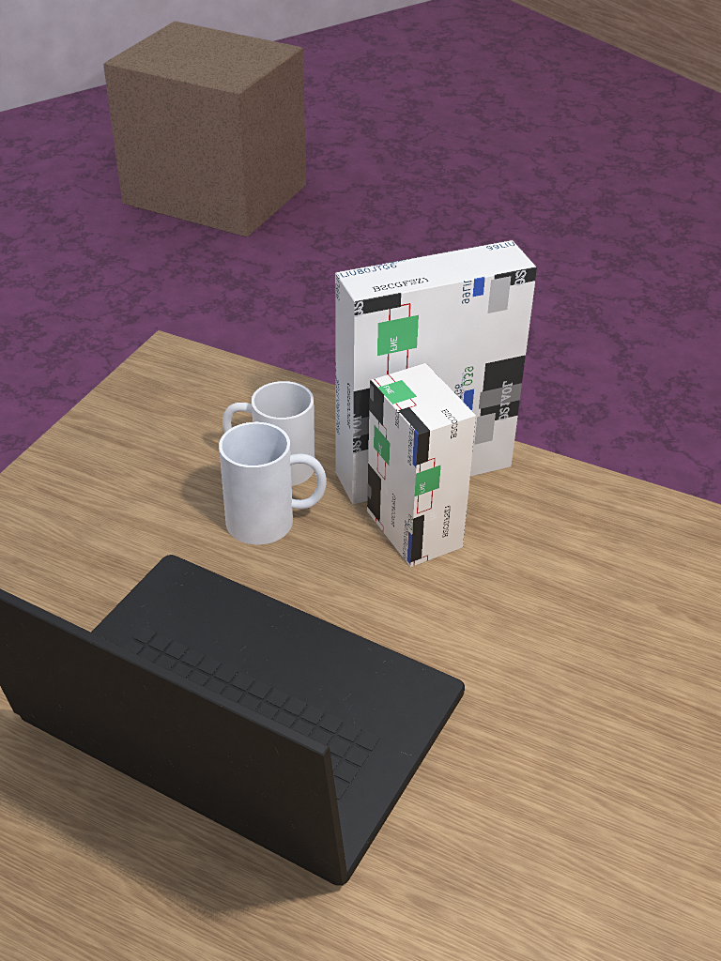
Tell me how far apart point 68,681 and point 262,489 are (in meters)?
0.326

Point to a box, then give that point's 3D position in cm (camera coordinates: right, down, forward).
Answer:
(439, 330), at (8.0, -15.0, 117.2)

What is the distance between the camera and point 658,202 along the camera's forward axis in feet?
11.989

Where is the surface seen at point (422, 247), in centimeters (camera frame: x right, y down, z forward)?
(18.4, -68.6, 343.2)

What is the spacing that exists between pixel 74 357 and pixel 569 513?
2003 mm

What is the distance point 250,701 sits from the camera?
3.507ft

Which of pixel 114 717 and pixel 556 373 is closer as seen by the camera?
pixel 114 717

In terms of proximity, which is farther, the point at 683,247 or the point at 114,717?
the point at 683,247

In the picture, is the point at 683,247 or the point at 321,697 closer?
the point at 321,697

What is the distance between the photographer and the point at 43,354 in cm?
300.8

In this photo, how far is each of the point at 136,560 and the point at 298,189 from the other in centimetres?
263.8

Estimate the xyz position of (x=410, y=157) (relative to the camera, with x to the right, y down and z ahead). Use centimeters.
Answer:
(16.6, -107.1, 386.4)

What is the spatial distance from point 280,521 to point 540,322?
2.053m

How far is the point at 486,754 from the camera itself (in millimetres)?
1045

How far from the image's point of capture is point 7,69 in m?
4.021

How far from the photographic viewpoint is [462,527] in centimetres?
121.8

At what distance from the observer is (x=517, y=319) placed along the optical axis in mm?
1198

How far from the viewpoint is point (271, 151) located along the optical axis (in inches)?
135.08
